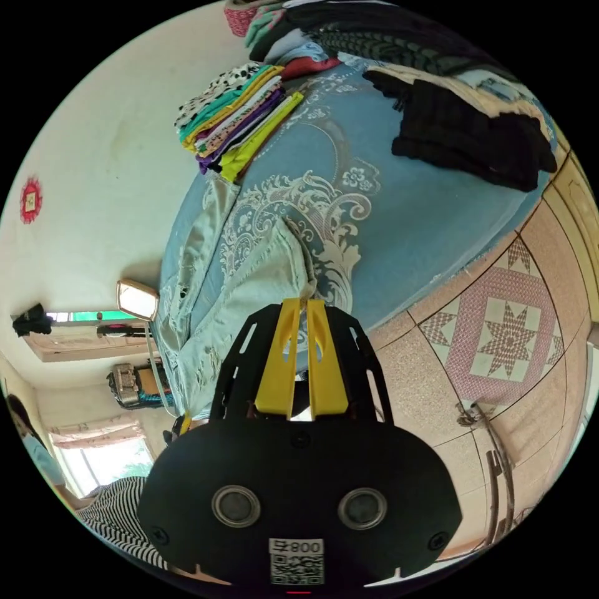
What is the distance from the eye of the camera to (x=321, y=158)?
281 millimetres

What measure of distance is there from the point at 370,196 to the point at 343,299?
17.0 cm

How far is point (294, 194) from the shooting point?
12.66 inches

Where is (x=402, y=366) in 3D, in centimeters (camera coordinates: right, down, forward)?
(46.4, 29.0, 69.4)

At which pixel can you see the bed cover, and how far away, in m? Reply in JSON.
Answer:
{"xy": [405, 212], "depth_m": 0.203}

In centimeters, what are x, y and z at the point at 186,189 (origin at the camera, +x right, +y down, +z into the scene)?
(-64.8, -64.1, 73.2)

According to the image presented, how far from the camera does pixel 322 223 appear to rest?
11.20 inches

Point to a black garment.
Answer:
(474, 134)

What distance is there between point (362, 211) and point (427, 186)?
11.1 cm

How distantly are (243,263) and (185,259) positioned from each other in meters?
0.364

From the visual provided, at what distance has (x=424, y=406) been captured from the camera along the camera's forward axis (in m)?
0.620

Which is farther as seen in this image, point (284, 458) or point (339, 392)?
point (339, 392)

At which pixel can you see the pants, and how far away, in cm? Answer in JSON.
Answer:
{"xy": [249, 274], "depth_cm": 38.2}

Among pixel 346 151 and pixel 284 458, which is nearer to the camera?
pixel 284 458

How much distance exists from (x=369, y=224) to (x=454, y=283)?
628 mm

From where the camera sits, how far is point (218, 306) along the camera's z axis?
48.8 cm

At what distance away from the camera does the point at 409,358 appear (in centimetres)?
67.8

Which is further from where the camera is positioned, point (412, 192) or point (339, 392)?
point (412, 192)

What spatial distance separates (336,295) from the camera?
0.269 meters

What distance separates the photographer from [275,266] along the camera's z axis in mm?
332
